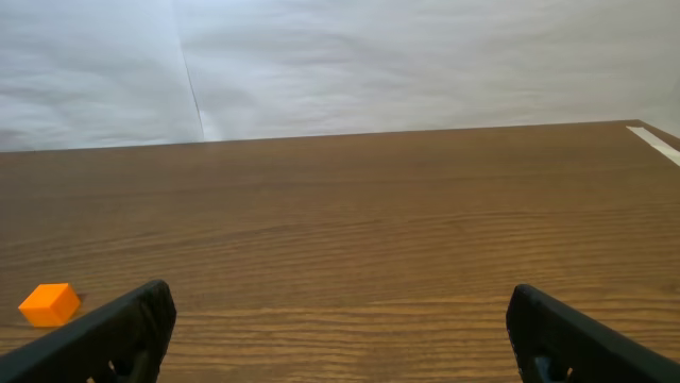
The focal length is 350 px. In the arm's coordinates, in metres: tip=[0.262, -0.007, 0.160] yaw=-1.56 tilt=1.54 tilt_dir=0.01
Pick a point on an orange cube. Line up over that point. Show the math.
Orange cube: pixel (48, 307)
Going straight down, the gripper lands: below the picture
Offset right in the picture ≈ -0.259 m
Offset up in the picture ≈ 0.133 m
Picture right, in the arm's axes = (cos(yaw), sin(yaw)) = (cos(-1.56), sin(-1.56)) = (0.011, -1.000)
Picture up, in the arm's axes = (-sin(yaw), cos(yaw)) = (1.000, 0.011)
Move = offset right × picture right + offset up × picture up = -0.259 × (0.011, -1.000) + 0.133 × (1.000, 0.011) = (0.130, 0.260) m
Goal = tip + move = (0.262, -0.007) + (0.130, 0.260) = (0.392, 0.253) m
Length of the move = √(0.130² + 0.260²) = 0.291 m
Lined up before moving (within 0.02 m)? 0.291 ≥ 0.02, so no
